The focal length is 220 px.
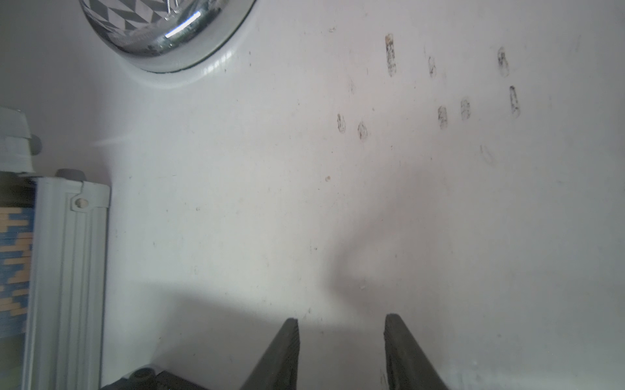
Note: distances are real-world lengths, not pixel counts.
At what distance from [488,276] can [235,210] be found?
0.433ft

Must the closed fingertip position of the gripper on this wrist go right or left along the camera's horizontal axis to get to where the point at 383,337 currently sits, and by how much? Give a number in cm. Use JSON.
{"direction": "right", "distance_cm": 2.7}

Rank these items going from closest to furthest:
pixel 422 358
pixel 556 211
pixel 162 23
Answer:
pixel 422 358
pixel 556 211
pixel 162 23

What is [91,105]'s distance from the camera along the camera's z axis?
0.17 metres

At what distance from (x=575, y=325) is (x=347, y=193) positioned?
0.344 ft

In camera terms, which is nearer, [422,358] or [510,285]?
[422,358]

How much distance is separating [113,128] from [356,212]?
0.18 m

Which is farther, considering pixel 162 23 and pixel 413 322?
pixel 162 23

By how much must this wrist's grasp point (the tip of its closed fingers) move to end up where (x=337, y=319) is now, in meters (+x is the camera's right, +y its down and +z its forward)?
(0.005, 0.006, 0.016)

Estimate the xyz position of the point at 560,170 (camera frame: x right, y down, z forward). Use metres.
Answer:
(0.106, -0.012, 0.095)

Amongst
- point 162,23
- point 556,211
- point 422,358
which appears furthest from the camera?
point 162,23

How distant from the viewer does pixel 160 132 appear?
5.90 inches

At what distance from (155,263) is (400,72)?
182 millimetres

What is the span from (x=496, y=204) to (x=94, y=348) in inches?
9.92

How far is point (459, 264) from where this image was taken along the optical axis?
10.0cm

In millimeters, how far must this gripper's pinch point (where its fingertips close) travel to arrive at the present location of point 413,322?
40

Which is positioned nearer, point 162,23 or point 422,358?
point 422,358

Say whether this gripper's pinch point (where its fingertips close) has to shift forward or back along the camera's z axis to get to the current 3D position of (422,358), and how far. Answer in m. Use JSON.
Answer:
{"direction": "back", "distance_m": 0.024}

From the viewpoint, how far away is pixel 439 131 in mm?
108

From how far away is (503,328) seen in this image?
0.09 meters

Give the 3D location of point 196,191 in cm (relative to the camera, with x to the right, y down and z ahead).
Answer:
(-7.7, -0.4, 13.9)

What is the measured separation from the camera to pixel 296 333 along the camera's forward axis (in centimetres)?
9.0

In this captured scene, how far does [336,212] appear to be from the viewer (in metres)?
0.12

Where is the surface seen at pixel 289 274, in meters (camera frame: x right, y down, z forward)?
(-0.015, 0.039, 0.119)

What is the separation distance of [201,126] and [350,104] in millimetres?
96

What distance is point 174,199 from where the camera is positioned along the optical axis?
0.14 m

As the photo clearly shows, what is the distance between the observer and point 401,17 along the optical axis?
11.7cm
